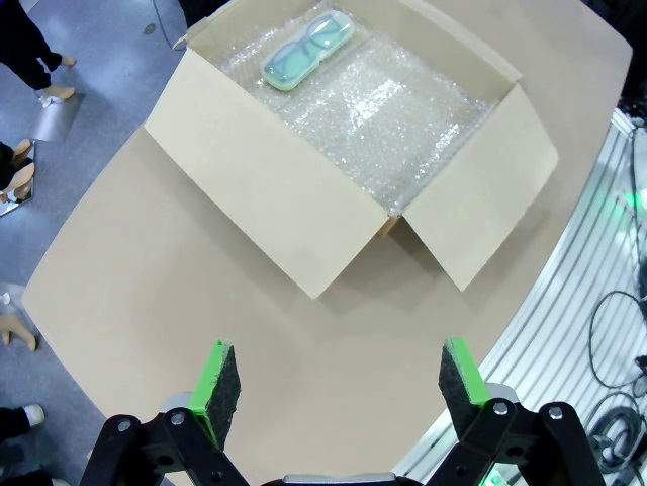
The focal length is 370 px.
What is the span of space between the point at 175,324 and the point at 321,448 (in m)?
0.249

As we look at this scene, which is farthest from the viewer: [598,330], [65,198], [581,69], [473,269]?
[65,198]

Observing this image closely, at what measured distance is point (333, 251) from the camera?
387 millimetres

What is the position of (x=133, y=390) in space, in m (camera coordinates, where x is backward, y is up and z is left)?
(-0.435, -0.196, 0.262)

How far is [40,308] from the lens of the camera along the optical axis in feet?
1.501

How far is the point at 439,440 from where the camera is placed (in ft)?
1.715

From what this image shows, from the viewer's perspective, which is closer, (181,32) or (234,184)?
(234,184)

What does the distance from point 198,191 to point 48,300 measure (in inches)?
12.12

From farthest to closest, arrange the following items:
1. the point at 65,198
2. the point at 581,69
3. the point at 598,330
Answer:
the point at 65,198 > the point at 598,330 > the point at 581,69

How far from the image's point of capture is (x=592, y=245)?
59.3cm

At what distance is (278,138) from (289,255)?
0.130 meters

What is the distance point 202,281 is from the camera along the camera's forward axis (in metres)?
0.459

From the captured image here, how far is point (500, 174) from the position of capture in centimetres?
38.5

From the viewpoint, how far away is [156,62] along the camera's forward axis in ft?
5.188

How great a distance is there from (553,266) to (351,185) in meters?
0.462

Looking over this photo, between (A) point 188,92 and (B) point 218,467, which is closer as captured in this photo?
(B) point 218,467

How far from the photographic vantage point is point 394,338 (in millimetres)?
442

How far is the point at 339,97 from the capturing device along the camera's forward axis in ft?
1.613

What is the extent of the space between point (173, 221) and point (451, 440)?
0.550m

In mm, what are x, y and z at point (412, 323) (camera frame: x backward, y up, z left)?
(-445, -94, -113)

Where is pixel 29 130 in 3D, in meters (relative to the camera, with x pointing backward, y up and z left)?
(-1.551, 0.684, 1.696)

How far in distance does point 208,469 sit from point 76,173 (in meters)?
1.874

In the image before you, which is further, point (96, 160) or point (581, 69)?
point (96, 160)
